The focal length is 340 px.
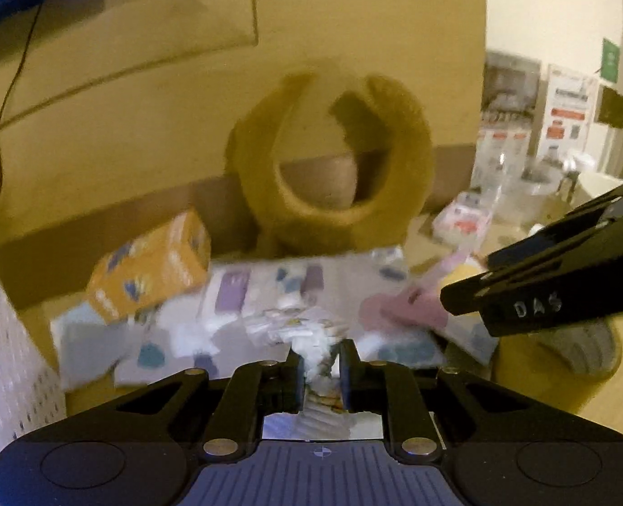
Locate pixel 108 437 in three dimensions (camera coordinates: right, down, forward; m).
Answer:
(-0.043, 0.038, 0.054)

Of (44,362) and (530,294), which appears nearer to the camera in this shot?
(530,294)

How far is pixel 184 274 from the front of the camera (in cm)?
25.8

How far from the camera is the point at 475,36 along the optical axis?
10.91 inches

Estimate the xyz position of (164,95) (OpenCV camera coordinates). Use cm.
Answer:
(-12.4, -13.4, 24.4)

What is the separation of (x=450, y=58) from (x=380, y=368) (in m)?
0.33

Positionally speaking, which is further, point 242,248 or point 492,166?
point 492,166

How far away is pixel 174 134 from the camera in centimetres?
26.5

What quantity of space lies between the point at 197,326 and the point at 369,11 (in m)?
0.30

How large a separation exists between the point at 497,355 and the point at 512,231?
221 mm

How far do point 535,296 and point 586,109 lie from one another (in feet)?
1.88

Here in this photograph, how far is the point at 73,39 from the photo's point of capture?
0.19 m

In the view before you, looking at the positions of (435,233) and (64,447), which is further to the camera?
(435,233)

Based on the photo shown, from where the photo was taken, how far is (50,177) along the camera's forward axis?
0.24 m

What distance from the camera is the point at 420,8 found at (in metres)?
0.25

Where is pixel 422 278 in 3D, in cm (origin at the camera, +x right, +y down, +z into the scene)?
(8.7, 2.0, 25.6)

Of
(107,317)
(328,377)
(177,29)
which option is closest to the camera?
(328,377)

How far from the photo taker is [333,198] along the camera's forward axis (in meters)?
0.35

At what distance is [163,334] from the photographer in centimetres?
23.7

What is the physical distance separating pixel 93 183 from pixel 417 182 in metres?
0.30

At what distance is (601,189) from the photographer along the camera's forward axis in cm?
33.3

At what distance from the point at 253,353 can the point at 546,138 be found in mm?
529

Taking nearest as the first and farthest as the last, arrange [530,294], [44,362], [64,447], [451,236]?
[64,447] < [530,294] < [44,362] < [451,236]
